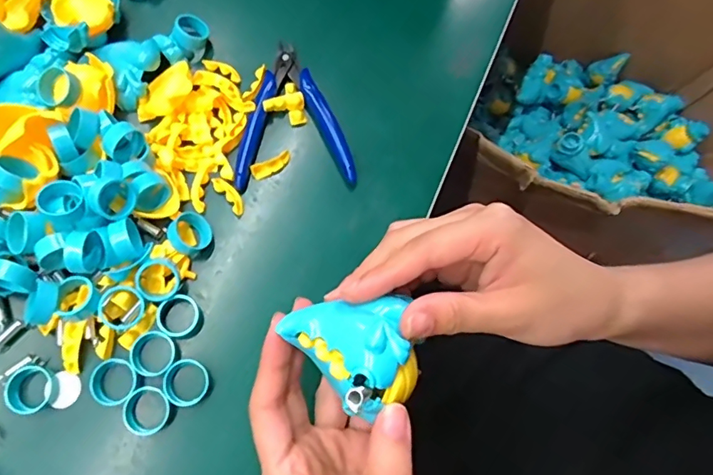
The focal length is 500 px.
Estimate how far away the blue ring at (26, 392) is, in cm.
28.7
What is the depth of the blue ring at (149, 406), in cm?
28.7
